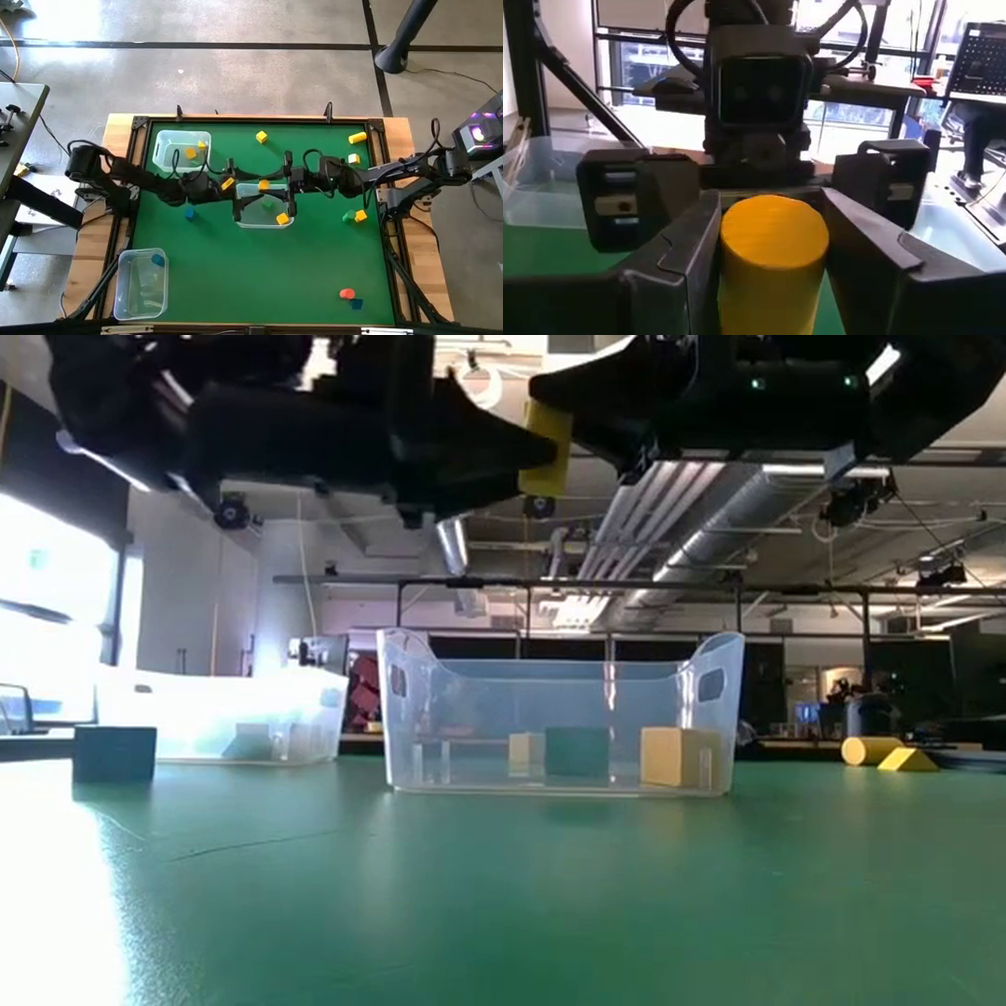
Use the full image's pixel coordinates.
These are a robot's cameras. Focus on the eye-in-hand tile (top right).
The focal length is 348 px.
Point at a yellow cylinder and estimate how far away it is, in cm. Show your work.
Position in the image: (773, 261)
Edges: (721, 263), (823, 267)
Size in pixels = √((823 − 721)² + (267 − 263)²) = 102 px
Physical size ≈ 2.6 cm
Distance from the camera = focal length × physical size ÷ size in pixels = 348 × 2.6 ÷ 102 = 8.9 cm
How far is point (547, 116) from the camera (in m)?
0.56
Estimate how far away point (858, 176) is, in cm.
17.0
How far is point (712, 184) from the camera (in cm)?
18.4
